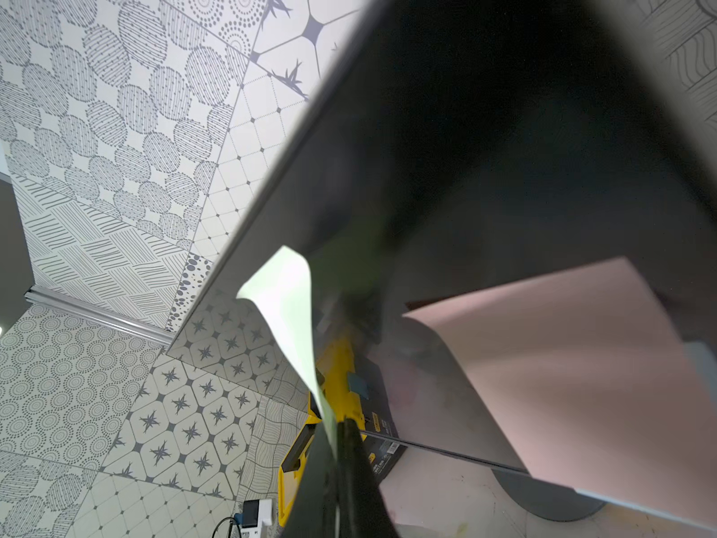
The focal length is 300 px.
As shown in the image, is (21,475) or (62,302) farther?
(62,302)

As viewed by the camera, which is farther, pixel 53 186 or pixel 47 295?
pixel 47 295

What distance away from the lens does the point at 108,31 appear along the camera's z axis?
13.99 inches

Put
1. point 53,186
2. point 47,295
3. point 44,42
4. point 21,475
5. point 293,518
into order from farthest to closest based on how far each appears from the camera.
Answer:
point 47,295 → point 21,475 → point 53,186 → point 44,42 → point 293,518

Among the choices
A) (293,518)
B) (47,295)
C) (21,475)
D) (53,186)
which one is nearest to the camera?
(293,518)

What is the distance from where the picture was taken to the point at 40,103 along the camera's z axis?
1.374 feet

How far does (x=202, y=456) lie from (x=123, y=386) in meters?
0.282

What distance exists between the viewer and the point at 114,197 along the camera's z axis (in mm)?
540

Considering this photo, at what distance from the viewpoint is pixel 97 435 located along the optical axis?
0.697m

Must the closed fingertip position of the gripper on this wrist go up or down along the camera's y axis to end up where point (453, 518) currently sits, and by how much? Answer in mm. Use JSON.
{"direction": "down", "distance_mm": 369}

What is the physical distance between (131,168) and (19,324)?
1.961 ft

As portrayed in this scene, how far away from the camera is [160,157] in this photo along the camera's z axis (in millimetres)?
480

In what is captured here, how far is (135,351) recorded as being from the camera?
2.725ft

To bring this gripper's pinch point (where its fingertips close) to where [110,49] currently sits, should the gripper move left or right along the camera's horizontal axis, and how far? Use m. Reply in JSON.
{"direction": "left", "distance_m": 0.324}

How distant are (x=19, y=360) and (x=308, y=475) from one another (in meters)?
1.033

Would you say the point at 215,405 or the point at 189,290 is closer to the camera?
the point at 189,290

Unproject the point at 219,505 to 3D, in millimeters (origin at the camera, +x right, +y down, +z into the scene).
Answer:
(-371, 585, 779)

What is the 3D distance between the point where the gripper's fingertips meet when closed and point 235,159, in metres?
0.484

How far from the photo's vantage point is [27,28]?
1.152ft

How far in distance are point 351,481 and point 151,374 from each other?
99.5 centimetres

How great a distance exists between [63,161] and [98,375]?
0.547m

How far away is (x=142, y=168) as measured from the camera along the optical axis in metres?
0.495

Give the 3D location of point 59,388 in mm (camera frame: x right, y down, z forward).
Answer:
(-749, 279, 694)

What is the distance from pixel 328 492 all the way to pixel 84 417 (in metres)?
0.971

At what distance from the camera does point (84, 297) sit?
78.2cm

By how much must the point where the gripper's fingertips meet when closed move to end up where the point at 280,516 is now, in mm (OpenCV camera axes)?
(-182, 506, 623)

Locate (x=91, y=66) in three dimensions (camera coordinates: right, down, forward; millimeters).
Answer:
(-372, -262, 382)
